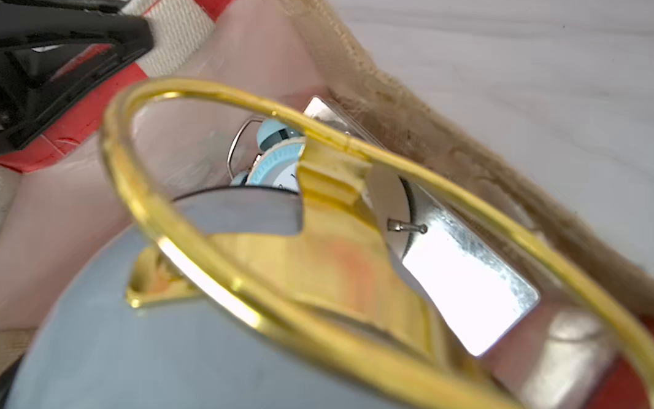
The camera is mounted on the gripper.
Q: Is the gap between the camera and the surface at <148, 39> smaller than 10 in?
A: yes
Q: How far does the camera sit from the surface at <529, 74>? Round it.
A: It's about 35 cm away.
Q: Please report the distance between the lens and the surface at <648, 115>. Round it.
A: About 33 cm from the camera.
